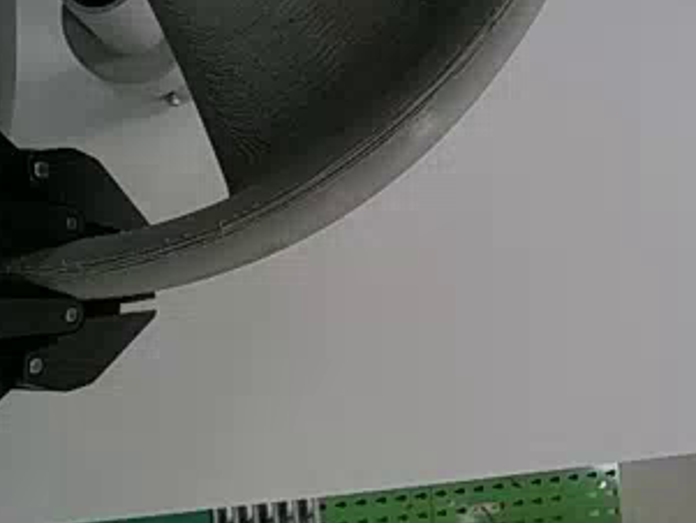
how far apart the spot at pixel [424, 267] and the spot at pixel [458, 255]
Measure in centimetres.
roughly 2.6 cm
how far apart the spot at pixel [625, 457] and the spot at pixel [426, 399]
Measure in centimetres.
roughly 15.1 cm
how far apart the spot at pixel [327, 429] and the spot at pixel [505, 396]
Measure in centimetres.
roughly 12.5 cm
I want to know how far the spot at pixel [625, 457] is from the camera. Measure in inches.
roughly 13.7 in
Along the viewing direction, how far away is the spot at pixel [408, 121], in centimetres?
roughly 10.2 cm
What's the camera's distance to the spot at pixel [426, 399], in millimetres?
roughly 340 mm
